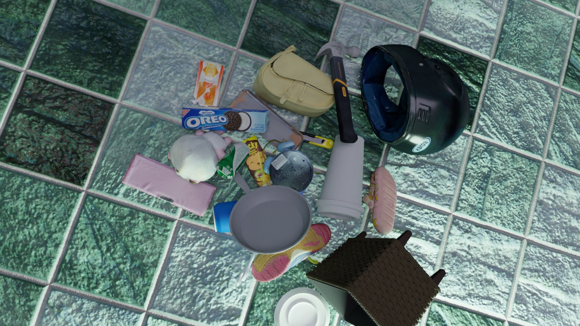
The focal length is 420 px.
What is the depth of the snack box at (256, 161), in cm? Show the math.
Edge pixels: (251, 136), (261, 186)
True size across the line of sight ≈ 14.2 cm
Apparent size = √((261 - 251)² + (186 - 136)²) = 51 px
Depth = focal length × true size / apparent size = 420 × 14.2 / 51 = 116.9 cm
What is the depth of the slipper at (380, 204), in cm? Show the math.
Edge pixels: (384, 167), (377, 231)
True size across the line of sight ≈ 17.8 cm
Apparent size = √((384 - 377)² + (231 - 167)²) = 64 px
Depth = focal length × true size / apparent size = 420 × 17.8 / 64 = 116.8 cm
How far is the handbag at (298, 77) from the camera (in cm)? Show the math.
Edge pixels: (265, 62), (325, 112)
True size across the line of sight ≈ 21.8 cm
Apparent size = √((325 - 265)² + (112 - 62)²) = 78 px
Depth = focal length × true size / apparent size = 420 × 21.8 / 78 = 117.4 cm
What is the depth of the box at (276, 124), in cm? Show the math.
Edge pixels: (236, 96), (298, 147)
True size across the line of sight ≈ 22.0 cm
Apparent size = √((298 - 236)² + (147 - 96)²) = 80 px
Depth = focal length × true size / apparent size = 420 × 22.0 / 80 = 115.5 cm
